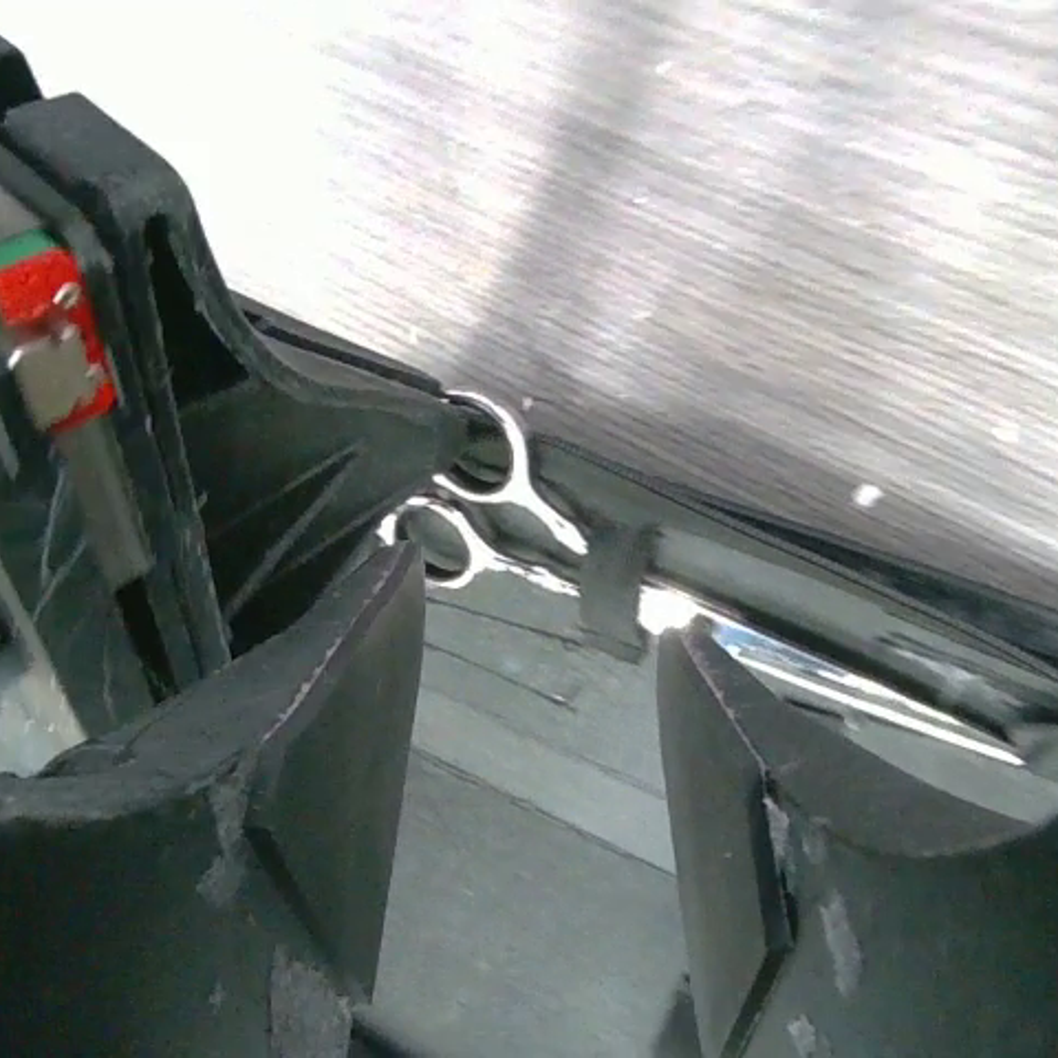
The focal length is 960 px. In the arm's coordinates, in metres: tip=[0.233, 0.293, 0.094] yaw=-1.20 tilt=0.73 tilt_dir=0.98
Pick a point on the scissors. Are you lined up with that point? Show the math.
Scissors: at (457, 497)
Where the gripper would land if lowered straight down: (677, 527)
Offset right in the image ≈ -0.055 m
Offset up in the image ≈ 0.000 m
Image right, in the arm's axes = (cos(yaw), sin(yaw)) = (cos(-1.20), sin(-1.20)) = (0.362, -0.932)
Image up, in the arm's axes = (-sin(yaw), cos(yaw)) = (0.932, 0.362)
Move = offset right × image right + offset up × image up = -0.055 × (0.362, -0.932) + 0.000 × (0.932, 0.362) = (-0.020, 0.051) m
Target = tip + move = (0.233, 0.293) + (-0.020, 0.051) = (0.213, 0.344) m
Distance to move = √((-0.020)² + 0.051²) = 0.055 m
Lined up (within 0.02 m)? 0.055 ≥ 0.02, so no
